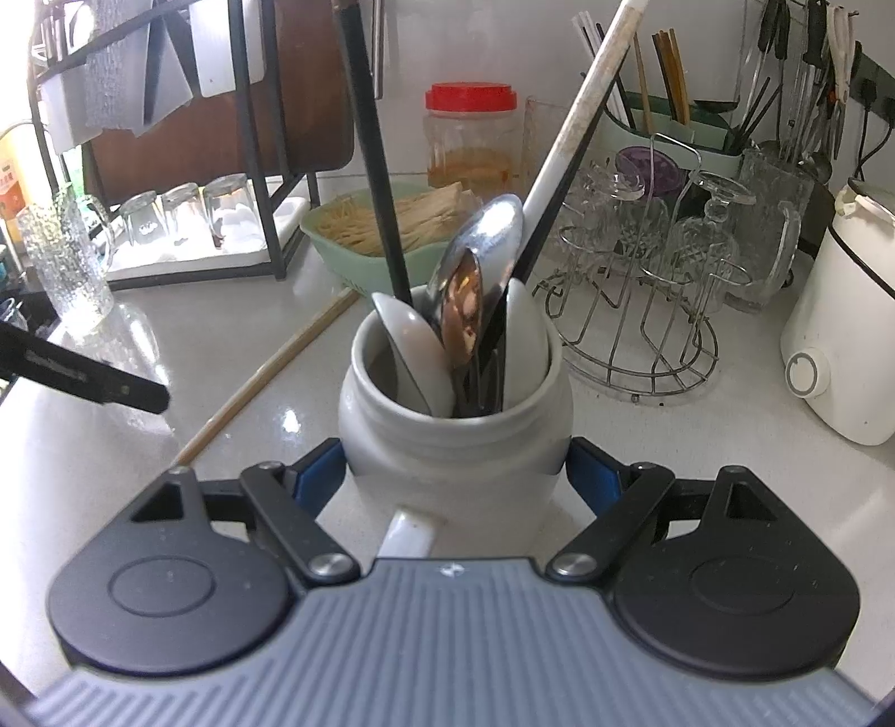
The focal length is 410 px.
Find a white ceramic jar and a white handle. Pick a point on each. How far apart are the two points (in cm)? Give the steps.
White ceramic jar: at (464, 485), depth ≈ 10.2 cm
White handle: at (411, 533), depth ≈ 10.5 cm
Offset across the image ≈ 2.1 cm
Depth offset = 10.5 - 10.2 = 0.3 cm
Straight-line distance = sqrt(offset across the image^2 + depth offset^2) = sqrt(2.1^2 + 0.3^2) = 2.1 cm
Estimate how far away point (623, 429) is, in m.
0.254
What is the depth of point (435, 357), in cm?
10.6
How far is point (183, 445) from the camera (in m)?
0.237
